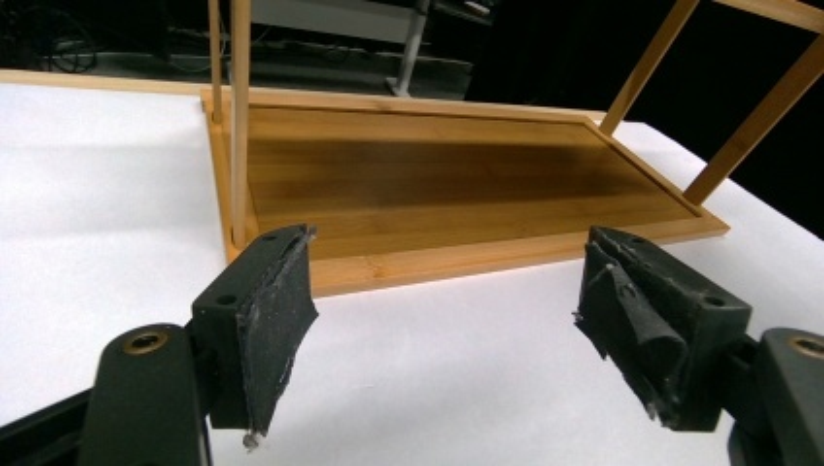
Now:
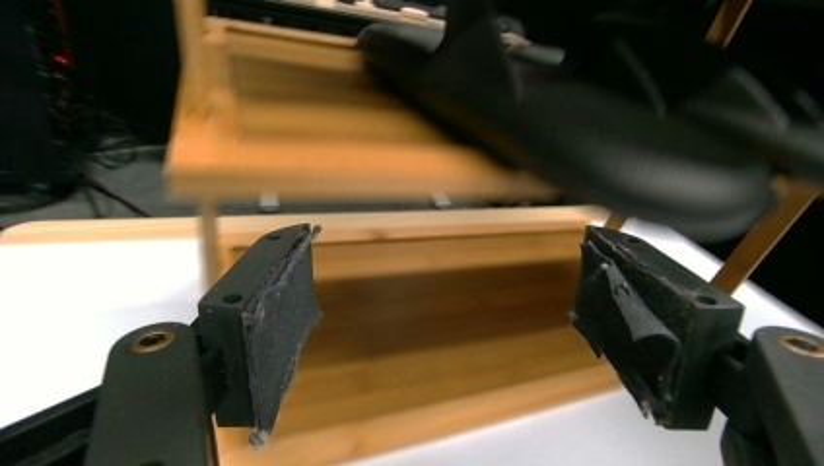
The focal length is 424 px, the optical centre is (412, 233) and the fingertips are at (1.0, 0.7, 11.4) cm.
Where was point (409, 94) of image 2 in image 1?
out of view
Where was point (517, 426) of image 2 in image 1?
[529, 271]
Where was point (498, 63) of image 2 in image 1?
out of view
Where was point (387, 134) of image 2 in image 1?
out of view
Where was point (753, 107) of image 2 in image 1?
out of view
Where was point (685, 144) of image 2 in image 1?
out of view
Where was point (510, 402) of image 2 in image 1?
[521, 251]
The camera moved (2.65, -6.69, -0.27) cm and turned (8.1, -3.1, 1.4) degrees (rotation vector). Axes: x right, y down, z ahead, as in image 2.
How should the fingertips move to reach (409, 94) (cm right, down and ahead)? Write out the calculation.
In image 1: out of view, so can't triangulate
Estimated depth ~ 22.9 cm
Right of the camera = (x - centre x) * depth / focal length = (409 - 412) * 22.9 / 424 = -0.2 cm
Down from the camera = (y - centre y) * depth / focal length = (94 - 233) * 22.9 / 424 = -7.5 cm
Offset = (right, down, depth) - fingertips = (-0.2, -7.5, 22.9) - (1.0, 0.7, 11.4) = (-1.2, -8.2, 11.5) cm
If I closed now, would that point be between the fingertips? no
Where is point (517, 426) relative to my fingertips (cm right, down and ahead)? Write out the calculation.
In image 1: (529, 271)
Lens distortion: small
Without the rotation = (529, 271) rotated by (-8.1, 3.1, -1.4) degrees = (559, 330)
Disparity in y = 330 - 426 = -96 px
Pixels from centre = 330 - 233 = 97 px
Depth = (focal length * move down - pixels from centre * move ahead) / disparity = (424 * (-6.69) - 97 * (-0.27)) / (-96) = (-2836.56 - (-26.19)) / (-96) = -2810.37 / (-96) = 29.3 cm
Right of the camera ~ 7.4 cm
Down from the camera ~ 13.5 cm
Offset = (right, down, depth) - fingertips = (7.4, 13.5, 29.3) - (1.0, 0.7, 11.4) = (6.4, 12.8, 17.9) cm
If I closed now, would that point be between the fingertips? no
